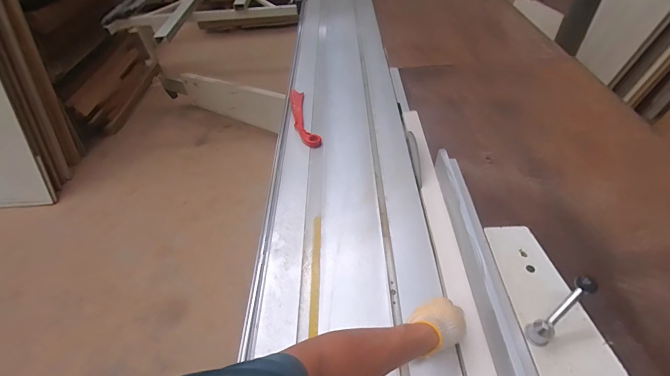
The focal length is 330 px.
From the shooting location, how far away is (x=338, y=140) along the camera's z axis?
97.9 centimetres

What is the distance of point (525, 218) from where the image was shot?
763 millimetres

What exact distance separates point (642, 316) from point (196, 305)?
205.3 cm

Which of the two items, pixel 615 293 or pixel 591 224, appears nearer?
pixel 615 293

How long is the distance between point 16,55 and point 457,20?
224.9cm

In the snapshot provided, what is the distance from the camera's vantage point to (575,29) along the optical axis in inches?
78.54

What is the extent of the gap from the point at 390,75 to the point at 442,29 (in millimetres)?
463

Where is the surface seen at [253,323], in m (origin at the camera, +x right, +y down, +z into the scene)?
(-0.165, 0.275, 0.658)

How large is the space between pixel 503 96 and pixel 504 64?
0.773 feet

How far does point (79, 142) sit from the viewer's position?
2.159 m

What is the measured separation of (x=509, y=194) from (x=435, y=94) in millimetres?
494

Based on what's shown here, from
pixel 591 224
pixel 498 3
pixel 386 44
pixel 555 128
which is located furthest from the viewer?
pixel 498 3

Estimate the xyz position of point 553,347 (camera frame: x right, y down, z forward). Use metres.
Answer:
(0.362, 0.264, 0.539)

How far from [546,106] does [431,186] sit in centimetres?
54.1

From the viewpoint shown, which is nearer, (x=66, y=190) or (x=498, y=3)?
(x=498, y=3)

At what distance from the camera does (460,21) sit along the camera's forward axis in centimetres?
151.6

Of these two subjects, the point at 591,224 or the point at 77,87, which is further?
the point at 77,87

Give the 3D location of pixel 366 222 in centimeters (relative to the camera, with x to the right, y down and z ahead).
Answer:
(7.8, 8.4, 80.2)

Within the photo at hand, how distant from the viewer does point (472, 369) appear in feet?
1.824

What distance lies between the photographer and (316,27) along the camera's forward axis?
1.583 metres

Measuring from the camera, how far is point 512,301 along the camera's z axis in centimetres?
59.6

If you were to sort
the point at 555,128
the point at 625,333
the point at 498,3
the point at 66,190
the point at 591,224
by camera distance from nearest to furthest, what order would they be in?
1. the point at 625,333
2. the point at 591,224
3. the point at 555,128
4. the point at 498,3
5. the point at 66,190

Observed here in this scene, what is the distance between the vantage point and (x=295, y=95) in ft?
3.821
